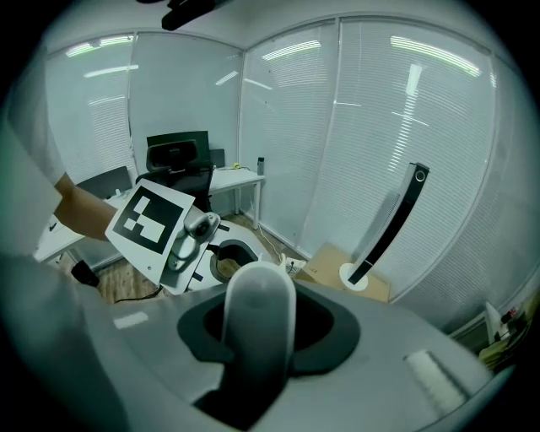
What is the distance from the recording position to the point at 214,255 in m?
0.144

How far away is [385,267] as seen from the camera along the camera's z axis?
793mm

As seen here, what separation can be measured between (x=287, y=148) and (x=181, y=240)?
47.99 inches

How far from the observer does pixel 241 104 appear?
1251 millimetres

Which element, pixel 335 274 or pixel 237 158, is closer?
pixel 335 274

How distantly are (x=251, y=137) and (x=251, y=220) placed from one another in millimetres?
1140

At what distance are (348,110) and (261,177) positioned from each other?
3.301 feet

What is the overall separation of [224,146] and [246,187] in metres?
0.636

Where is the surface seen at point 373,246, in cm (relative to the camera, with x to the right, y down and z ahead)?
(58.7, 17.4, 60.1)

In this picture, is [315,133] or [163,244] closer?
[163,244]

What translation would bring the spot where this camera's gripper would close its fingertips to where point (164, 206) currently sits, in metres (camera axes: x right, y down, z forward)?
(-0.099, -0.063, 0.001)

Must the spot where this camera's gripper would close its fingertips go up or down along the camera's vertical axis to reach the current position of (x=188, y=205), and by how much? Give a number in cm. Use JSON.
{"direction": "up", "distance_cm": 6.5}

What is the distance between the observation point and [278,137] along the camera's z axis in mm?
1129

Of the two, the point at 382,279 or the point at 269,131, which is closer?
the point at 382,279

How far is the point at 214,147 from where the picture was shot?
135.8 centimetres

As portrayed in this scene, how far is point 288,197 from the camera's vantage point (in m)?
1.303

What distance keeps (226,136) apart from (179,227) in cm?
169.2

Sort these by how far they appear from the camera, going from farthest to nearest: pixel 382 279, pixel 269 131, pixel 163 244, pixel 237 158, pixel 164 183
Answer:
1. pixel 237 158
2. pixel 269 131
3. pixel 382 279
4. pixel 164 183
5. pixel 163 244

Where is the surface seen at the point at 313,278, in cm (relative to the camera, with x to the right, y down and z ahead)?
(30.0, 43.5, 81.0)

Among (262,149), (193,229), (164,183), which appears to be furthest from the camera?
(262,149)

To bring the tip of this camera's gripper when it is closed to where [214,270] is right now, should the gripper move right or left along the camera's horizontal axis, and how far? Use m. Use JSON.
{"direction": "left", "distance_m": 0.058}

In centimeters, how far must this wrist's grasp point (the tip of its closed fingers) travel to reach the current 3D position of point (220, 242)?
7.3

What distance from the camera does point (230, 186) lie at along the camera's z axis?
3.684ft

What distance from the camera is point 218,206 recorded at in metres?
1.809

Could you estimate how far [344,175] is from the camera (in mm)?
860

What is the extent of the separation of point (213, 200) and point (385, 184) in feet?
6.208

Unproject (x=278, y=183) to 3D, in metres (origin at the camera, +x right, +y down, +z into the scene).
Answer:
(0.083, -0.352, 1.338)
